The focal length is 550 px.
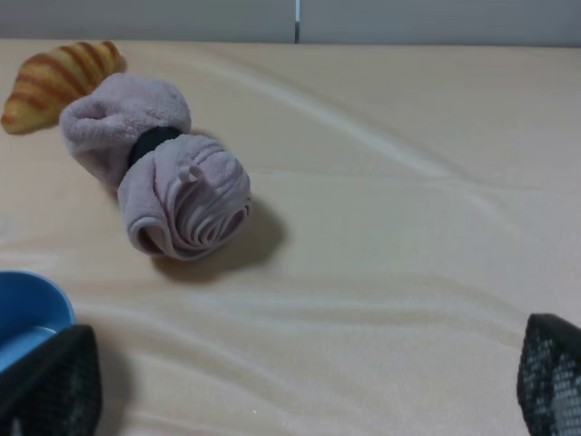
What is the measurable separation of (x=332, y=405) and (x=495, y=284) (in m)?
0.166

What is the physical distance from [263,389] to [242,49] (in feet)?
1.364

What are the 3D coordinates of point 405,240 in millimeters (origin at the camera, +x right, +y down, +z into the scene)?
(96, 19, 472)

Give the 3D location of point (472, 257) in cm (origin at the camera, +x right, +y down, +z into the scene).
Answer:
(14.9, 3.2, 46.1)

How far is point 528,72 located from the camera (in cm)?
62.5

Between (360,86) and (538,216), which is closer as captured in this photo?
(538,216)

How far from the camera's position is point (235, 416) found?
14.79 inches

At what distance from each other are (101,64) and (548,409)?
1.937 feet

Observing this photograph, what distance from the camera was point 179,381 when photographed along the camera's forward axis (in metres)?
0.391

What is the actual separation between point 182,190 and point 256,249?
3.56 inches

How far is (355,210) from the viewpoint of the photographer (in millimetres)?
494

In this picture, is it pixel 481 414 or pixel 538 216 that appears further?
pixel 538 216

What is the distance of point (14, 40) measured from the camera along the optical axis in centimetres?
65.9

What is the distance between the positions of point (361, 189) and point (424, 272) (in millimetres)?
102

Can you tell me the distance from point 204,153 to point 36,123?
229 millimetres

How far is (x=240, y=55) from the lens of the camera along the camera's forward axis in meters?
0.645

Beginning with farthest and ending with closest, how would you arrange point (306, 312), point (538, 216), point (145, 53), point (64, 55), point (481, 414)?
point (145, 53) > point (64, 55) > point (538, 216) > point (306, 312) > point (481, 414)

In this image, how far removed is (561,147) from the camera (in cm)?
54.5

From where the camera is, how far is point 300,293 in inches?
17.22

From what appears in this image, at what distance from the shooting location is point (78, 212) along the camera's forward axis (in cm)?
49.3

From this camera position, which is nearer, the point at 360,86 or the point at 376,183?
the point at 376,183

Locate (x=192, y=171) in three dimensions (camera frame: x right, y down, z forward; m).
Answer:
(-0.073, -0.034, 0.403)

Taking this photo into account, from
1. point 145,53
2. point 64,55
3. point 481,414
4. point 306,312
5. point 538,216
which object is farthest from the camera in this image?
point 145,53
